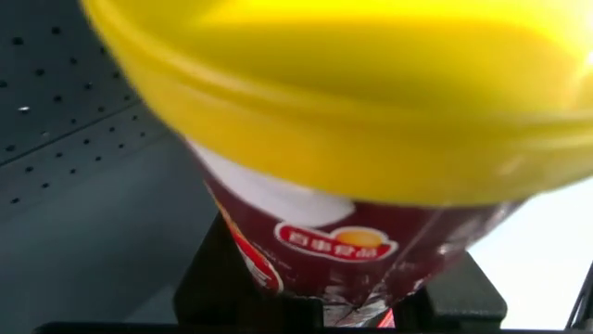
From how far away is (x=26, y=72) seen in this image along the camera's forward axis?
21.5 centimetres

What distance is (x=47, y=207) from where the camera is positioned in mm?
266

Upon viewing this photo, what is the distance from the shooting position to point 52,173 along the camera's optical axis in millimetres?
264

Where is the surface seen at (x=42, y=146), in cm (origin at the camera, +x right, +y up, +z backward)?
(-21.2, 2.1, -24.9)

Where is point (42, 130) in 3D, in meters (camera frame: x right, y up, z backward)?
(-0.206, 0.033, -0.243)

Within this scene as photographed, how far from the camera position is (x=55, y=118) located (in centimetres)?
24.4

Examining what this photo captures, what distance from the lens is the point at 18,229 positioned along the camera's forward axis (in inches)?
9.90

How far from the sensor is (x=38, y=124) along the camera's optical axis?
0.782 ft

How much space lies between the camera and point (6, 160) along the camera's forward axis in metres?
0.236

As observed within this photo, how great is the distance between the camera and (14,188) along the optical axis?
24.9 centimetres

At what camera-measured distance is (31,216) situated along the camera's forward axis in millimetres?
259
